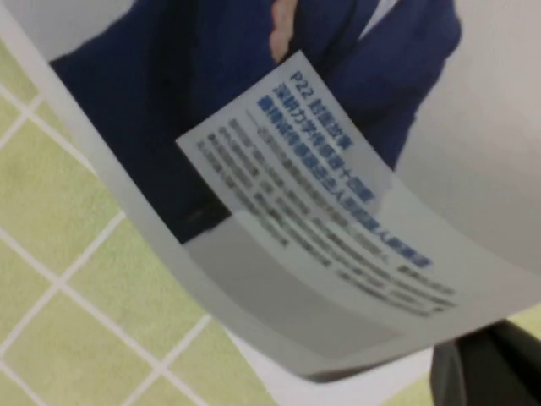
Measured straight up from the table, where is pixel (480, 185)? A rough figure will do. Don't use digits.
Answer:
Zero millimetres.
